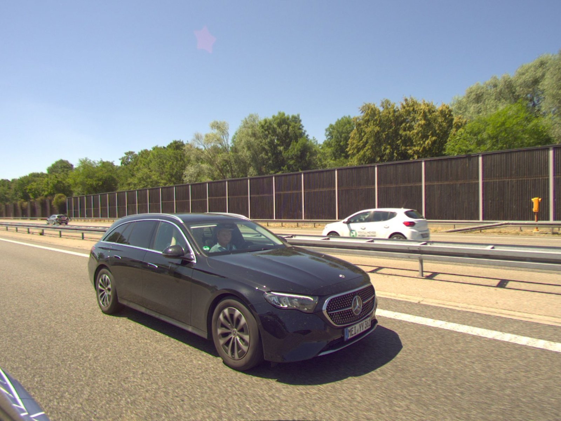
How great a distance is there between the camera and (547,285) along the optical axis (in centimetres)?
620

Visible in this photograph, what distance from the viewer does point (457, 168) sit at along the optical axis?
83.1 ft

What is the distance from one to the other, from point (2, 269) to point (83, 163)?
80305 millimetres

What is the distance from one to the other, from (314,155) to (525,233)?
152ft

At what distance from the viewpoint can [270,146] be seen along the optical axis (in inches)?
2146

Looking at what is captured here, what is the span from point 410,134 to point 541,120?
8983 millimetres

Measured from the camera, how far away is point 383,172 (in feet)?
95.4

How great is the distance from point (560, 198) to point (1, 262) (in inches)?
1108

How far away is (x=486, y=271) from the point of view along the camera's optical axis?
7584 mm

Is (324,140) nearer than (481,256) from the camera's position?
No

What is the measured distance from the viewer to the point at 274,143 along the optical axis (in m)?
53.5

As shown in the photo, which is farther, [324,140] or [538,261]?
[324,140]

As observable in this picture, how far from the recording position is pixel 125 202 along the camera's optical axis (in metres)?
62.0

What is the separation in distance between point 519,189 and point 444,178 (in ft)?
15.8

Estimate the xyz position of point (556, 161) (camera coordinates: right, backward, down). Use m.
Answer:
(17.18, -21.49, -2.95)

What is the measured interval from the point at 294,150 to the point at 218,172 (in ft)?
54.1

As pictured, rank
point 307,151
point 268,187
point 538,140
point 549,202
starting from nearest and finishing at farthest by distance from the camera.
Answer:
point 549,202, point 538,140, point 268,187, point 307,151

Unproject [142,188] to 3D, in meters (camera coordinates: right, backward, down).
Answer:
(-25.05, -64.14, -3.82)

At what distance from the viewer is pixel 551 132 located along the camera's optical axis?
2484cm

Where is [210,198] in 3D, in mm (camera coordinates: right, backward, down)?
(-8953, -45252, -1468)

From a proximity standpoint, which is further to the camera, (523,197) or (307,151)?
(307,151)

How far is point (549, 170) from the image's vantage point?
71.2ft

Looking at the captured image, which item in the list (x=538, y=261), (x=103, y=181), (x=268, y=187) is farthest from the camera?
(x=103, y=181)
